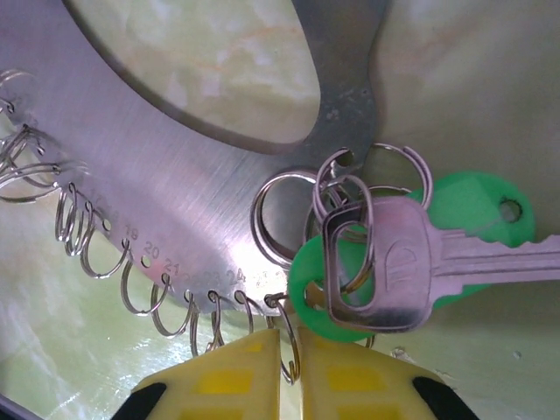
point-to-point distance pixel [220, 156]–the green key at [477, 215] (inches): 2.5
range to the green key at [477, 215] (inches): 2.4
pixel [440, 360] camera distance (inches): 3.3
